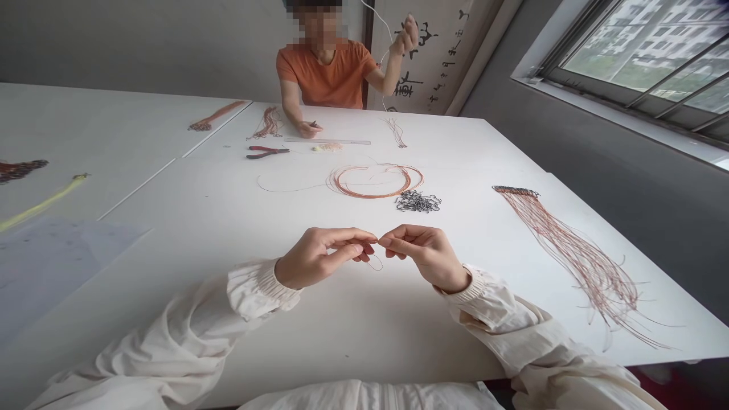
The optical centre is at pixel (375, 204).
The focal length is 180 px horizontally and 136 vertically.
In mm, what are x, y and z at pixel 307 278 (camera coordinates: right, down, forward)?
(-72, 103, 189)

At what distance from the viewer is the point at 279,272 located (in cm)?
19.9

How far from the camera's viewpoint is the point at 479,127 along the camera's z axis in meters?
0.859

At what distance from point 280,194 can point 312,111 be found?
683mm

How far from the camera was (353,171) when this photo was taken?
0.543m

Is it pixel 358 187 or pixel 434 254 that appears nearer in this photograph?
pixel 434 254

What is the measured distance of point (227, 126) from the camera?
66.7 centimetres

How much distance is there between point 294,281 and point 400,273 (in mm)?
209

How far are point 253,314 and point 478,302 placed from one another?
0.800ft

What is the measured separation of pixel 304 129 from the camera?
0.612m

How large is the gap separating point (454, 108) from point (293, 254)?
1.883m

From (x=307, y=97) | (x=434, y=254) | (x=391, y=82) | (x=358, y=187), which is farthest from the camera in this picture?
(x=307, y=97)

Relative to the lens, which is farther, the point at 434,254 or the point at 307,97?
the point at 307,97

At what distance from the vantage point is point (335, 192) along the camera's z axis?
0.479 metres

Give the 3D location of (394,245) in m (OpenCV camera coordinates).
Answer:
(0.024, 0.067, 0.225)

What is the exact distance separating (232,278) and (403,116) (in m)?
1.024

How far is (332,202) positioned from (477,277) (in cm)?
35.3

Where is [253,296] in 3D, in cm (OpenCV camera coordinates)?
(-12.6, 12.6, 18.6)

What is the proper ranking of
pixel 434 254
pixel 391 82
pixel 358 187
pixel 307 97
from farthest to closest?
pixel 307 97 → pixel 391 82 → pixel 358 187 → pixel 434 254

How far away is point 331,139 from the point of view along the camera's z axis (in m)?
0.673

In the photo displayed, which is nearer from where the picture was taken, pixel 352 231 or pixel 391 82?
pixel 352 231

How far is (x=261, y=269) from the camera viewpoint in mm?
211

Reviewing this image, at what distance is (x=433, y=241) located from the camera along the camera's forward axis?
0.755 feet
